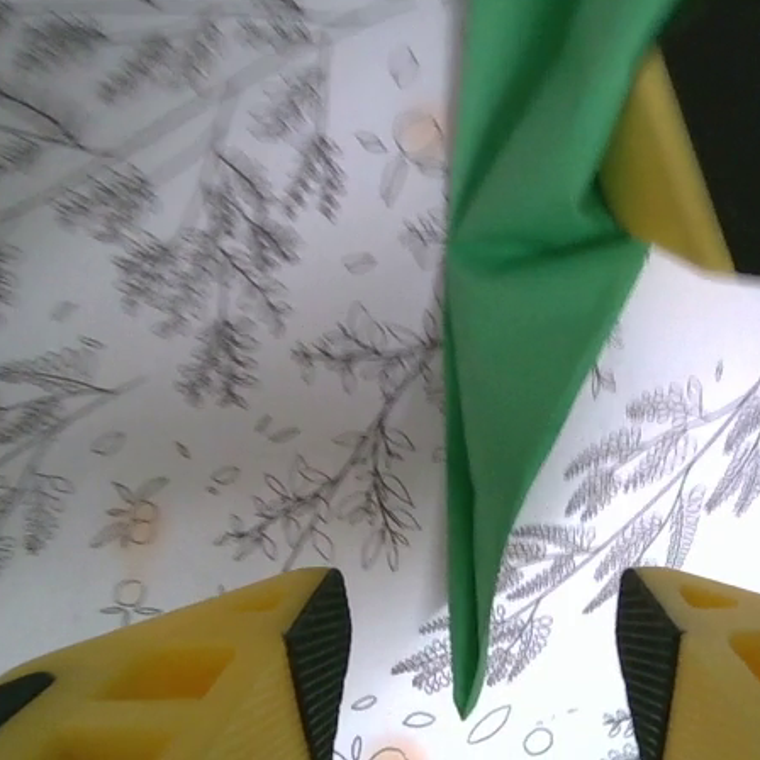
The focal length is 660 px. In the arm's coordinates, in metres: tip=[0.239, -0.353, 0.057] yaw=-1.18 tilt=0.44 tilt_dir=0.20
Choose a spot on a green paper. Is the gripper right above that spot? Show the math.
Green paper: at (562, 19)
Where the gripper would land: (467, 525)
Error right in the picture: about 0.021 m
Error up in the picture: about 0.100 m
Picture right, in the arm's axes = (cos(yaw), sin(yaw)) = (cos(-1.18), sin(-1.18)) = (0.381, -0.925)
Picture up, in the arm's axes = (-sin(yaw), cos(yaw)) = (0.925, 0.381)
Move = error right * picture right + error up * picture up = 0.021 * (0.381, -0.925) + 0.100 * (0.925, 0.381) = (0.101, 0.019) m
New position = tip + move = (0.239, -0.353) + (0.101, 0.019) = (0.340, -0.334) m
Length of the move = sqrt(0.101^2 + 0.019^2) = 0.103 m
Lined up (within 0.02 m)? 0.103 >= 0.02, so no
